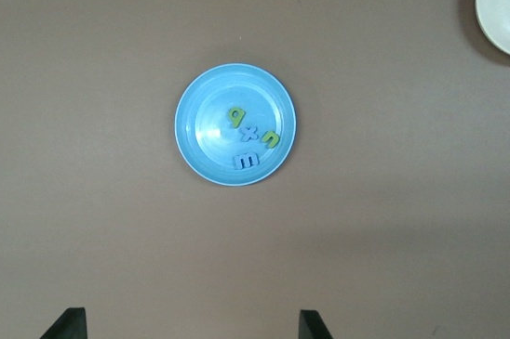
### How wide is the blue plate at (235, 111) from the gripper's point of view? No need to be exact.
20 cm

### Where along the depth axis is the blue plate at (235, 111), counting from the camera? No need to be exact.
61 cm

